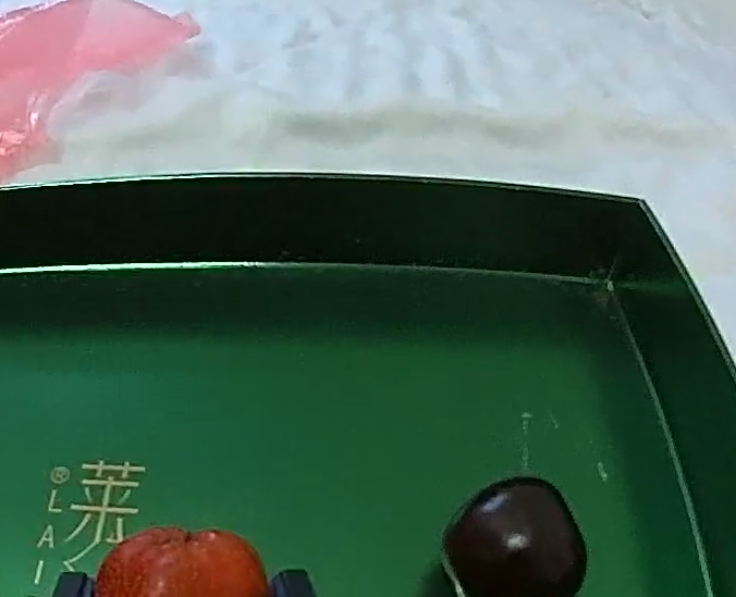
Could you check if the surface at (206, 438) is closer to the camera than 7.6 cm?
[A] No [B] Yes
A
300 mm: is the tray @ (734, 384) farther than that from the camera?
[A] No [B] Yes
A
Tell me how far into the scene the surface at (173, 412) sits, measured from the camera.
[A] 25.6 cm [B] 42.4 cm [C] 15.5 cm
C
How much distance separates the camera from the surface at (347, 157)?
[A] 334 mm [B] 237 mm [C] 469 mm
B
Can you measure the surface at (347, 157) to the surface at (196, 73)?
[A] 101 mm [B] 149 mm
A
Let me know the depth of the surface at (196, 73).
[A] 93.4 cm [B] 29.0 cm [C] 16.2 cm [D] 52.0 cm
B
